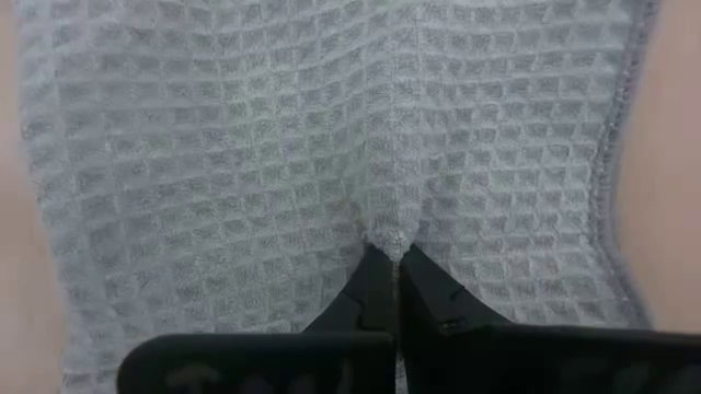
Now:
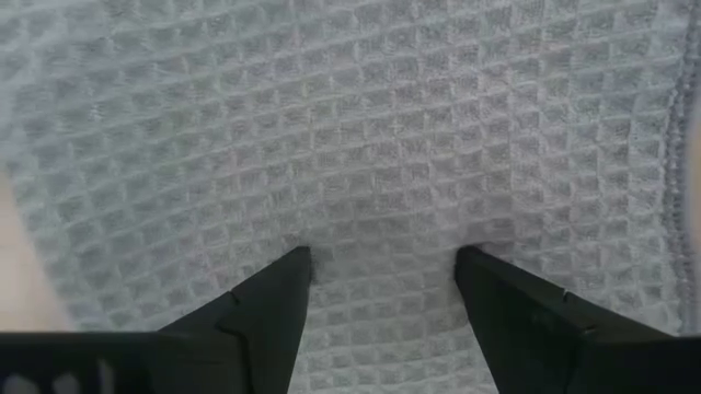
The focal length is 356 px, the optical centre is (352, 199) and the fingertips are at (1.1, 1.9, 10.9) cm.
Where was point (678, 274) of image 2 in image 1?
[616, 291]
